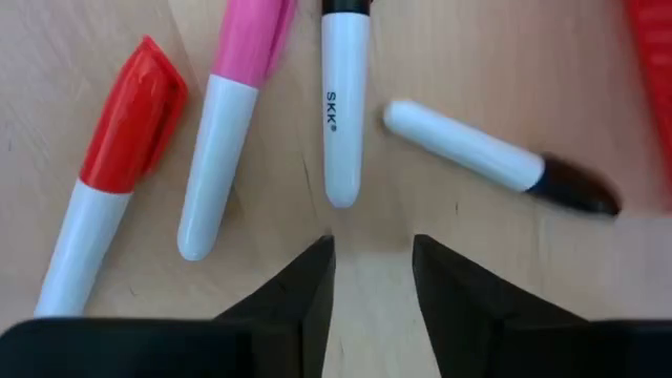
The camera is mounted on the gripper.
Need depth of the spot at pixel (x=146, y=251) from the camera. No need to be exact.

90 mm

Tell which is farther away: the spot at pixel (x=481, y=322) or the spot at pixel (x=339, y=188).

the spot at pixel (x=339, y=188)

How far does the spot at pixel (x=50, y=224) lie from the point of view of this shot? No need to be exact.

84 mm

Please tell me the depth of the spot at pixel (x=507, y=270) as seen from the camera. No need to be exact.

113 mm

